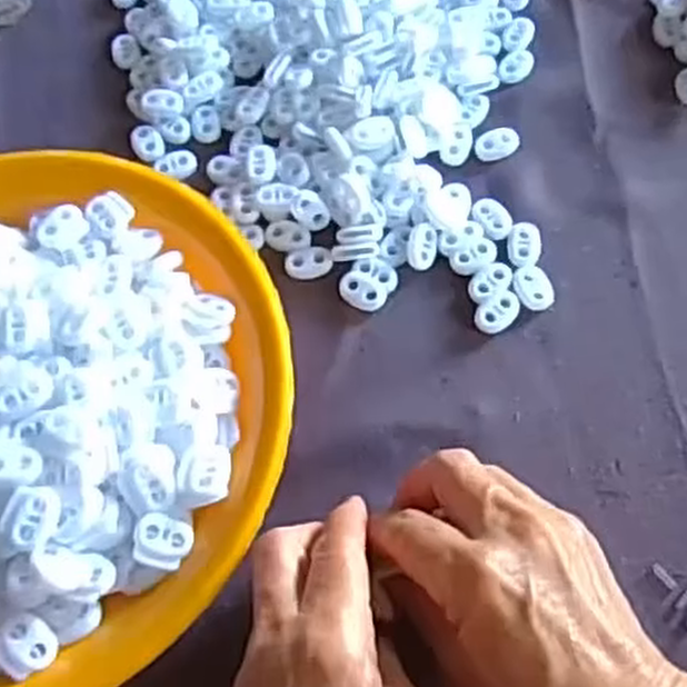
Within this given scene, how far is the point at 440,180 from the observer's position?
43.1cm

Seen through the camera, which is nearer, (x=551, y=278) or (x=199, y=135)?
(x=551, y=278)

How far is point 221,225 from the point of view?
15.58 inches

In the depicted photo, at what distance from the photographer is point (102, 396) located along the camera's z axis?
358 mm

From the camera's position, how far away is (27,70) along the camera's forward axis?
0.49m

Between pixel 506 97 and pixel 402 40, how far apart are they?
0.203ft

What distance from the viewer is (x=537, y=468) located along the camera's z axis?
0.38 meters

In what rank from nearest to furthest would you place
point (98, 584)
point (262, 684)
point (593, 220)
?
point (262, 684)
point (98, 584)
point (593, 220)

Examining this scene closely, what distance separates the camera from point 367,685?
0.933ft

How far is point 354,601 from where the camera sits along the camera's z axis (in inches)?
12.00

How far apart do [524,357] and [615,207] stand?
0.09 meters

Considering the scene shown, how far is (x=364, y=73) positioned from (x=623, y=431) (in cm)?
21.8

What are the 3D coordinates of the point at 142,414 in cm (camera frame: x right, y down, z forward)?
(-7.9, 2.7, 35.7)

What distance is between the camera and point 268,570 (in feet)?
1.06

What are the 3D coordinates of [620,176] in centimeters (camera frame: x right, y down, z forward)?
(13.8, -8.3, 43.1)

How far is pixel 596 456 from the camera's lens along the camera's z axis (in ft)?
1.24

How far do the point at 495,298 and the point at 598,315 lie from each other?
0.155 ft

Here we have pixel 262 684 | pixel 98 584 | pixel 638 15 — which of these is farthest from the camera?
pixel 638 15

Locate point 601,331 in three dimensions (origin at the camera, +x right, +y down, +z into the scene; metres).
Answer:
(0.117, -0.006, 0.399)

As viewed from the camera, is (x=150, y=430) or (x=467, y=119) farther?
(x=467, y=119)

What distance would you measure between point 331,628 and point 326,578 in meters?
0.02

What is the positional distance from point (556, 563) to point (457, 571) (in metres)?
0.03

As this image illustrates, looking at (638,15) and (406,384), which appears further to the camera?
(638,15)
